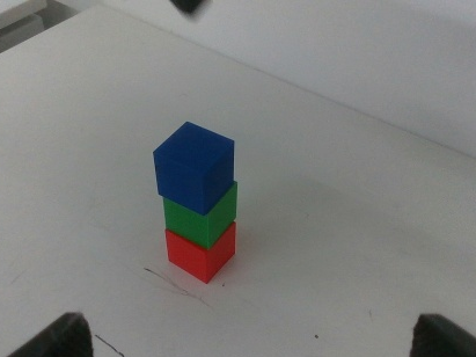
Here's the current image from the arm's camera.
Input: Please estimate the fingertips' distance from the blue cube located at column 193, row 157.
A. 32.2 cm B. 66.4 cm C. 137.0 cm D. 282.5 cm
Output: A
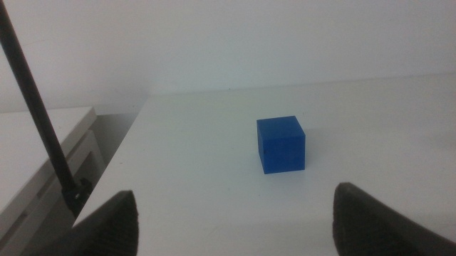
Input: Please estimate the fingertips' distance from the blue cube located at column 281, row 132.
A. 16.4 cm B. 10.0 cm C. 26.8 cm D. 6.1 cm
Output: C
